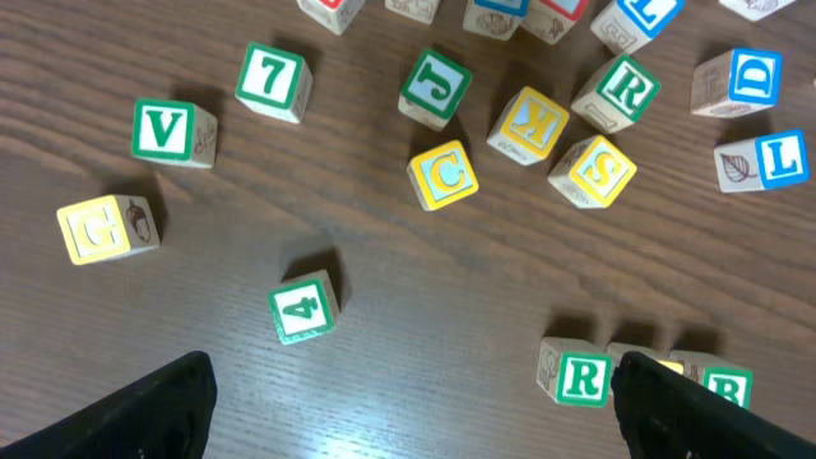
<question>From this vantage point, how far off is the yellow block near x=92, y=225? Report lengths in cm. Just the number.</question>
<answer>21.0</answer>
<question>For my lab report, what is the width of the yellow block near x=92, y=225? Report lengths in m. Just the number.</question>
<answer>0.030</answer>
